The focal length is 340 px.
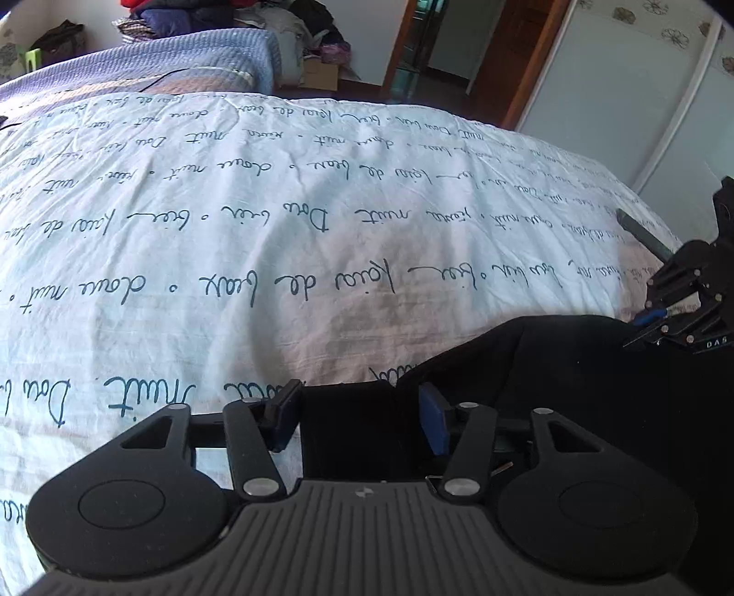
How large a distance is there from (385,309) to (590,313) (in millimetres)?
188

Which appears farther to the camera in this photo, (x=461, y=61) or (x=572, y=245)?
(x=461, y=61)

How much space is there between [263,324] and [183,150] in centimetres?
21.4

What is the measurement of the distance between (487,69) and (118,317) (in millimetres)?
2863

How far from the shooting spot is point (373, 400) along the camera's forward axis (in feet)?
0.473

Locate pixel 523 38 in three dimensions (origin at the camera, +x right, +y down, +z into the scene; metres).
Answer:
(1.017, -1.696, 1.490)

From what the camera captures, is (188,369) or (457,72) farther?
(457,72)

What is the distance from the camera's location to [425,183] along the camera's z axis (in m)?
0.305

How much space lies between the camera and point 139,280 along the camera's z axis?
0.169 metres

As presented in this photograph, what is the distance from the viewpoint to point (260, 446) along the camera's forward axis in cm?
7.5

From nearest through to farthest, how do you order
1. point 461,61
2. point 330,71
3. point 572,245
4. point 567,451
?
point 567,451
point 572,245
point 330,71
point 461,61

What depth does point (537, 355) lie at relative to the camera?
185 mm

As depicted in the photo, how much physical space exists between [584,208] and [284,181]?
1.286 feet

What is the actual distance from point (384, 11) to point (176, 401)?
250.3 centimetres

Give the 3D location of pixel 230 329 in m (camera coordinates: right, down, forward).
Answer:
(-0.068, 0.012, 0.166)

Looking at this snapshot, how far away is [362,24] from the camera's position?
169.5 cm

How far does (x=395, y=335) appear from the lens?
188 mm

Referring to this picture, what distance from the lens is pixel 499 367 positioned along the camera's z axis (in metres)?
0.176

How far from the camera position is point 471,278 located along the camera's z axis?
0.763 ft

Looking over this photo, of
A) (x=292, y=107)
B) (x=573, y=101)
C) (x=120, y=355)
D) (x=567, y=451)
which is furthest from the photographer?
(x=573, y=101)

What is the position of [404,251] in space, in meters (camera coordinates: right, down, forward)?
(0.028, -0.038, 0.233)

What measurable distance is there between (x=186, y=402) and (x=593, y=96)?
1.454 m

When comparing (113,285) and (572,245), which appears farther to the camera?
(572,245)
